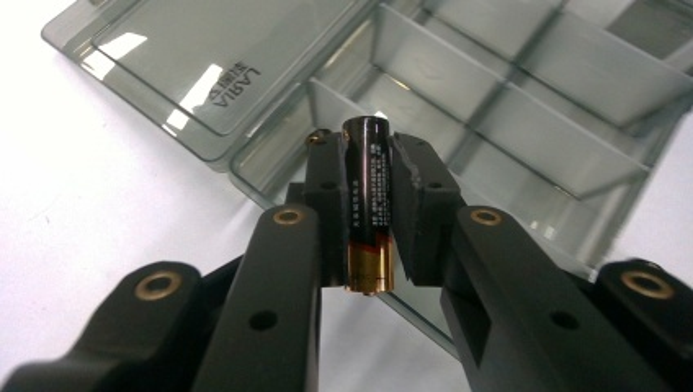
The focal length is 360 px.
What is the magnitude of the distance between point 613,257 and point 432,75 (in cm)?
12.3

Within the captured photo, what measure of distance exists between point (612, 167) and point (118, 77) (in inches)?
9.23

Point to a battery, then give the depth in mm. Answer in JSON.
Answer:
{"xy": [368, 209], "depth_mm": 106}

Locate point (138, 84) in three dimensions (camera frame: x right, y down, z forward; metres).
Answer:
(-0.106, -0.057, 0.179)

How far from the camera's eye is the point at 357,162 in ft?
0.366

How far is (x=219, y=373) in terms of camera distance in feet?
0.150

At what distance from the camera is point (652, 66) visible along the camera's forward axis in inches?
5.97

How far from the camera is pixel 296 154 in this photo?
0.176m

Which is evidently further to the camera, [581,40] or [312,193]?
[581,40]

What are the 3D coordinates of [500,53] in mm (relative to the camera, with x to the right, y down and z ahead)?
(85, -79, 195)

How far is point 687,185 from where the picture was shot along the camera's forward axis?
179mm

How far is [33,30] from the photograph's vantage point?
19.6 cm

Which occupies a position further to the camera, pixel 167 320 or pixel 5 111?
pixel 5 111

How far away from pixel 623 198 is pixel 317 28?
18.0 centimetres

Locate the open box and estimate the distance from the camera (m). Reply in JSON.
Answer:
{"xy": [523, 105], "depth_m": 0.148}

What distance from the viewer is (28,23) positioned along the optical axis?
7.75 inches

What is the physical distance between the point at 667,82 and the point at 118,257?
25.5 cm

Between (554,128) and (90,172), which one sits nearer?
(554,128)

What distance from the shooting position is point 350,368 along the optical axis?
150 millimetres
